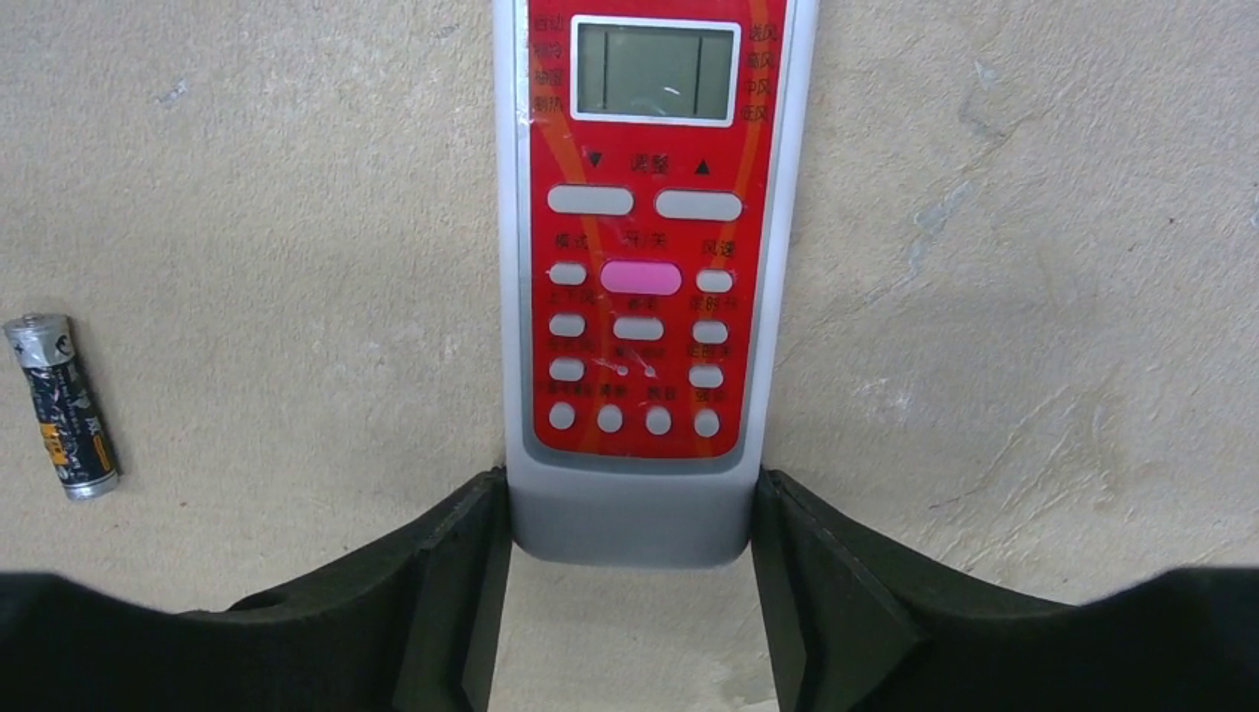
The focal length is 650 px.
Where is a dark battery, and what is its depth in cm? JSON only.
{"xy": [63, 402], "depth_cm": 13.8}
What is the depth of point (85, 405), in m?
0.142
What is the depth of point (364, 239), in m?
0.133
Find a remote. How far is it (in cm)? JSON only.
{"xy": [653, 266], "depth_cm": 11.3}
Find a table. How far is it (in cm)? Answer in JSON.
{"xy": [221, 150], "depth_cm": 12.7}
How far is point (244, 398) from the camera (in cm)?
14.7
